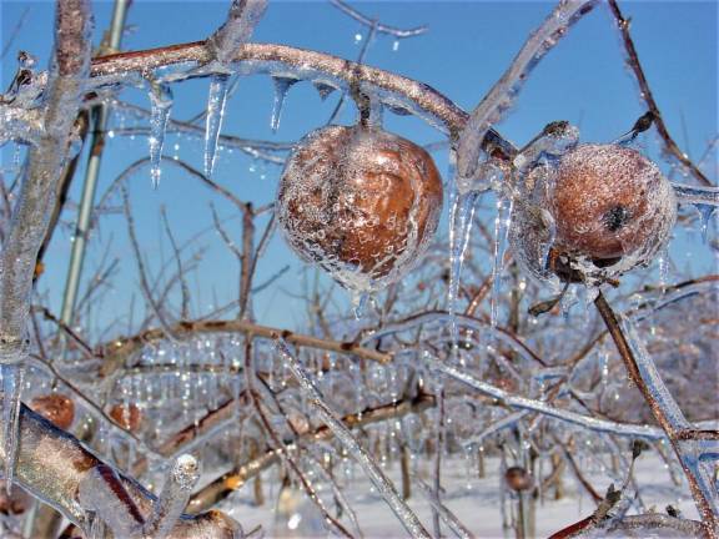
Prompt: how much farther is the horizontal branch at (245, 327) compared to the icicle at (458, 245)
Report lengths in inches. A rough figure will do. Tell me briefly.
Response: Close to 20in.

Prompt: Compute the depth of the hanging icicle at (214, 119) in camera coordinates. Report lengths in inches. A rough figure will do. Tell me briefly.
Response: I'd estimate 17in.

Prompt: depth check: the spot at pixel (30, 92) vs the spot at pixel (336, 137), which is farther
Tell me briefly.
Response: The spot at pixel (336, 137) is farther.

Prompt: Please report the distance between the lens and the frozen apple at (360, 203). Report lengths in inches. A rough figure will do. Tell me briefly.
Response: Roughly 17in.

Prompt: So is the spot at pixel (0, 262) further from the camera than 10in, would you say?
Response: yes

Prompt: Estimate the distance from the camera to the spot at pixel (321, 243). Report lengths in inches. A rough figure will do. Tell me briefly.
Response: I'd estimate 17in.

